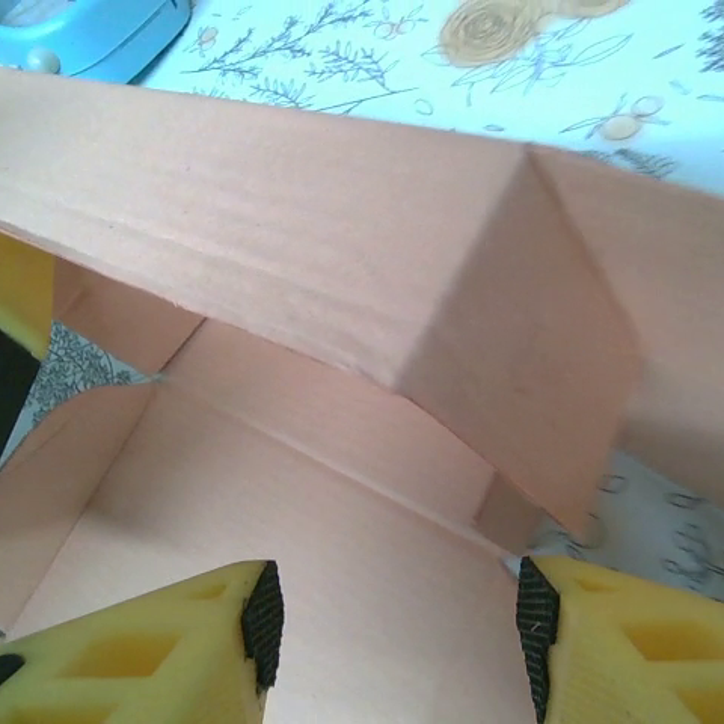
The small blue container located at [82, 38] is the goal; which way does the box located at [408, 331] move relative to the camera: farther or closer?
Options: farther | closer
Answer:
farther
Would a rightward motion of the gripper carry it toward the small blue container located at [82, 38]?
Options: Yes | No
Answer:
No
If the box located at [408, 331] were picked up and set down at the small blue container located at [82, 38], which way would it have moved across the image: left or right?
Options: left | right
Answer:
left
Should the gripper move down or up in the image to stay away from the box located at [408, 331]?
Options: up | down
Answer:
down
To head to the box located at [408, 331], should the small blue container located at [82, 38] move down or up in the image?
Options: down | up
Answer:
down
